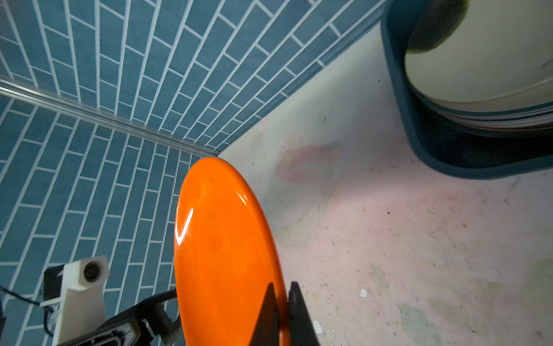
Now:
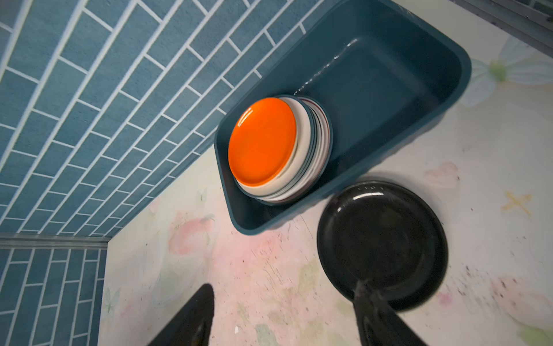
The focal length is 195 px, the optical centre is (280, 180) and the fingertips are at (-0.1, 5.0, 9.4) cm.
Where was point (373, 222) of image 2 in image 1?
out of view
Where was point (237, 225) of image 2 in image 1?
[427, 154]
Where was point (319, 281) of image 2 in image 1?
out of view
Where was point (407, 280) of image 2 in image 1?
out of view
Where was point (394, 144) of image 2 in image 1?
out of view
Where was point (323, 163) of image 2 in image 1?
out of view
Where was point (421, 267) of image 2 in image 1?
out of view
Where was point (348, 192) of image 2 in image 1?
out of view
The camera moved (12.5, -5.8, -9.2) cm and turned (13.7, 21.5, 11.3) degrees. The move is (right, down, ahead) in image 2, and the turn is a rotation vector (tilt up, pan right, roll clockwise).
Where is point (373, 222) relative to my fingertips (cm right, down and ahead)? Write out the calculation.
Same point in image 1: out of view, so can't triangulate
Depth ≈ 26.6 cm
Right of the camera ≈ 12.7 cm
Down from the camera ≈ 5.3 cm
Offset = (right, down, depth) - fingertips = (12.7, 5.3, 26.6) - (-0.1, 5.0, 9.4) = (12.8, 0.3, 17.2) cm
Is that point where the fingertips would close? no
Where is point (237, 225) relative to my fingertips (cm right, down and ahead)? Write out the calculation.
Same point in image 1: (427, 154)
Lens distortion: small
Without the rotation = (427, 154) rotated by (-13.7, -21.5, -11.3) degrees = (331, 185)
Disparity in x = 331 - 237 = 94 px
Pixels from centre = 331 - 280 = 51 px
Depth = (focal length · move right - pixels from centre · move ahead) / disparity = (195 · 12.5 - 51 · (-9.2)) / 94 = (2437.5 - (-469.2)) / 94 = 2906.7 / 94 = 30.9 cm
Right of the camera ≈ -6.9 cm
Down from the camera ≈ 6.6 cm
Offset = (right, down, depth) - fingertips = (-6.9, 6.6, 30.9) - (-0.1, 5.0, 9.4) = (-6.8, 1.6, 21.5) cm
Is that point where the fingertips would close? no
